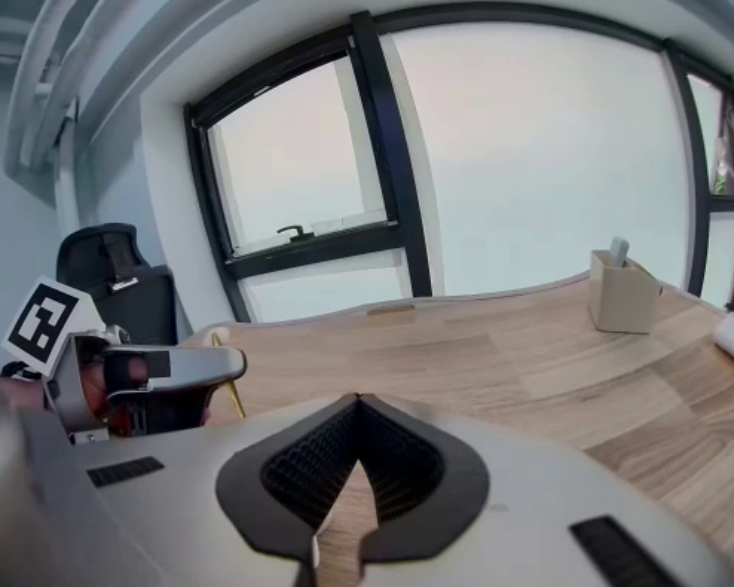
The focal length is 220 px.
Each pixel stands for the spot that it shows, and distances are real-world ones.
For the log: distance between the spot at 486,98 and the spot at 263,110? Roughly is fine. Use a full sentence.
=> The spot at 486,98 and the spot at 263,110 sit about 91 cm from each other.
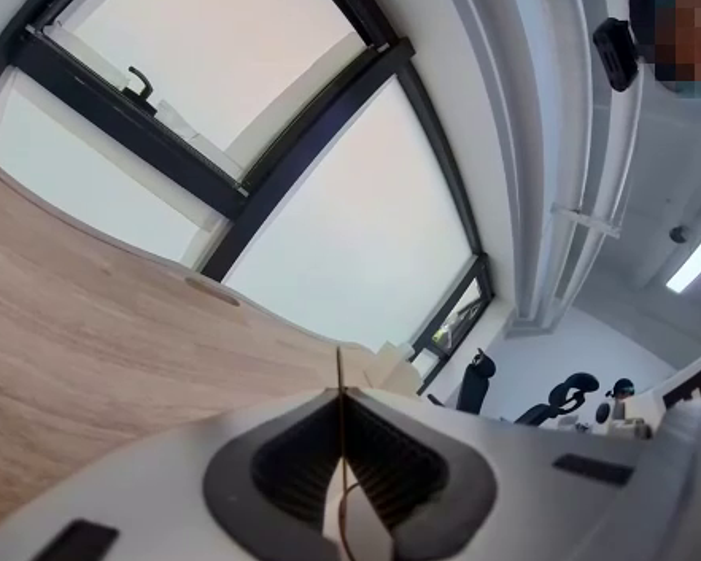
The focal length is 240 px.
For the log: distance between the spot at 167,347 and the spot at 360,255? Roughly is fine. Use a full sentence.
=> The spot at 167,347 and the spot at 360,255 sit about 99 cm from each other.
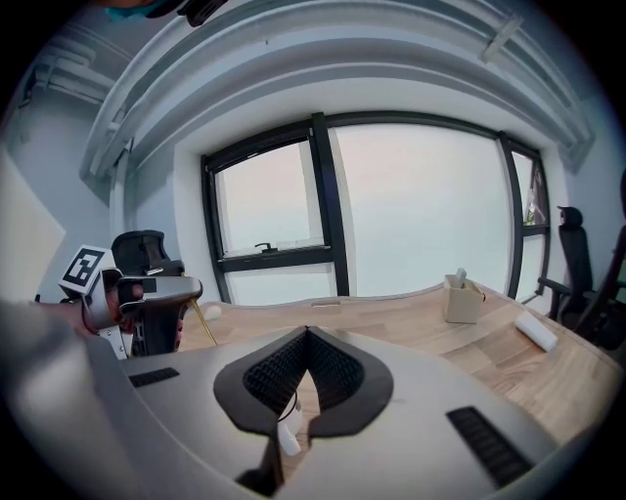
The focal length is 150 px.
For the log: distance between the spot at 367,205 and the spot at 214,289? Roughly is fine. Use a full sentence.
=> The spot at 367,205 and the spot at 214,289 sit about 119 cm from each other.
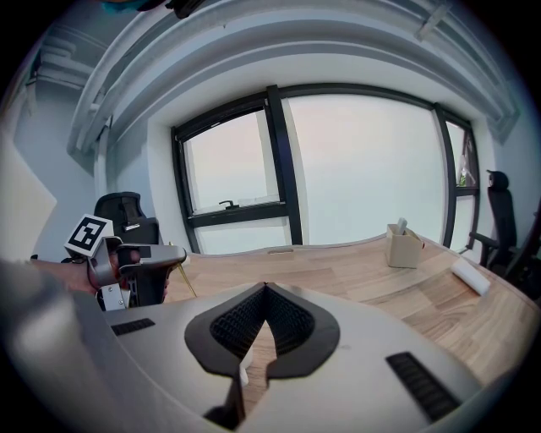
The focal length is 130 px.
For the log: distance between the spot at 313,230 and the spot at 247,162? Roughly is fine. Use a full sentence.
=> The spot at 313,230 and the spot at 247,162 sit about 70 cm from each other.
